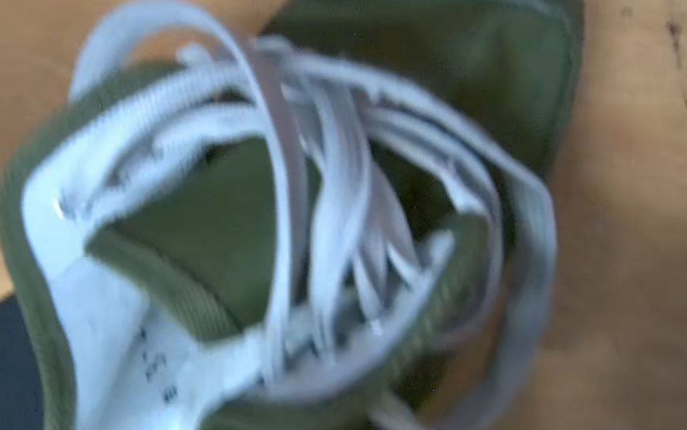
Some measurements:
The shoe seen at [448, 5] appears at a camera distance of 18 cm.
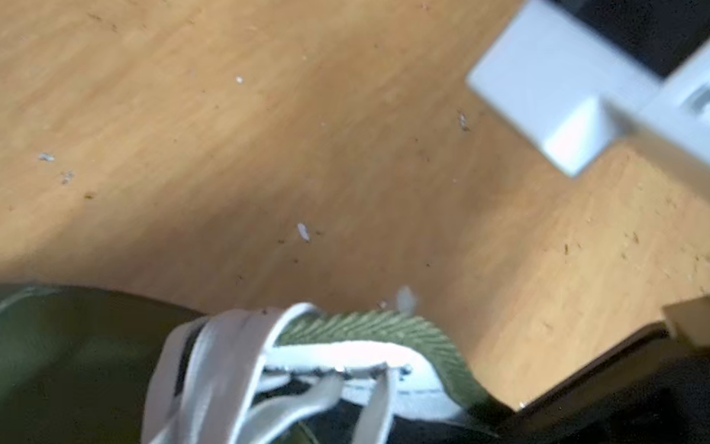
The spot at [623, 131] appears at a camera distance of 11 cm.
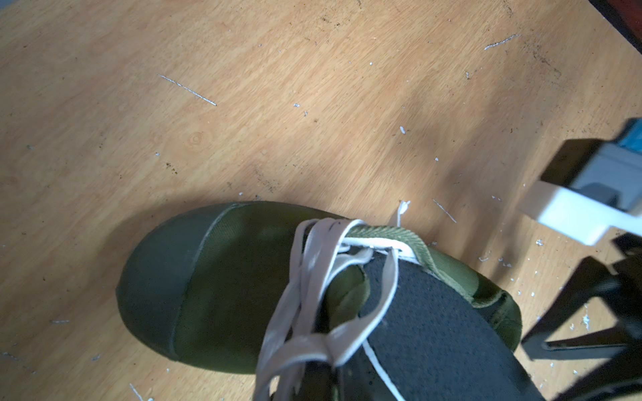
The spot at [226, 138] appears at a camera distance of 19 cm.
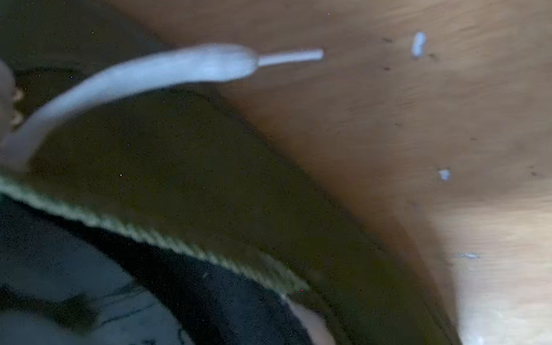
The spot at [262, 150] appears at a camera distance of 15 cm.
